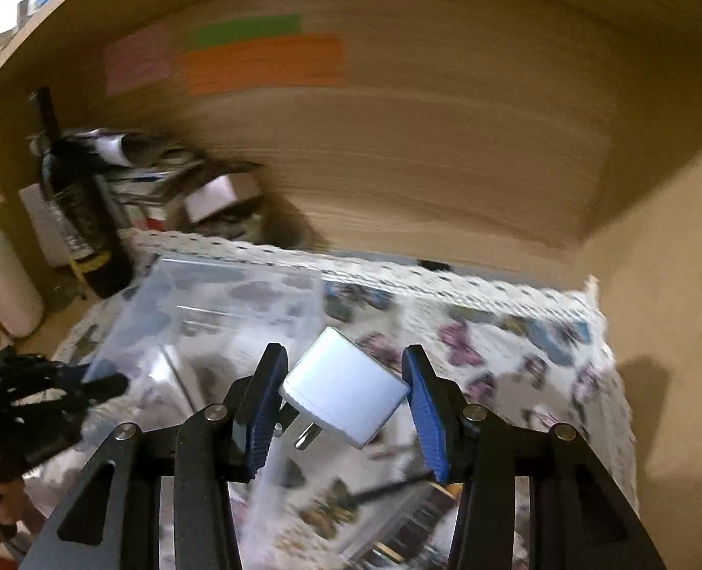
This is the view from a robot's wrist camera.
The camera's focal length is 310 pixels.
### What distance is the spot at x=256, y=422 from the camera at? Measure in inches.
3.0 in

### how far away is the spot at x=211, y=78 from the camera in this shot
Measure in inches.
11.6 in

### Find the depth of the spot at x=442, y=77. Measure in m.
0.257 m

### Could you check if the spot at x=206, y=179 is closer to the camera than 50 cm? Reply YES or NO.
YES

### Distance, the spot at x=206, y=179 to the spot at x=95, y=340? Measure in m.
0.233 m

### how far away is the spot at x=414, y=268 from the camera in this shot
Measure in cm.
33.1 cm

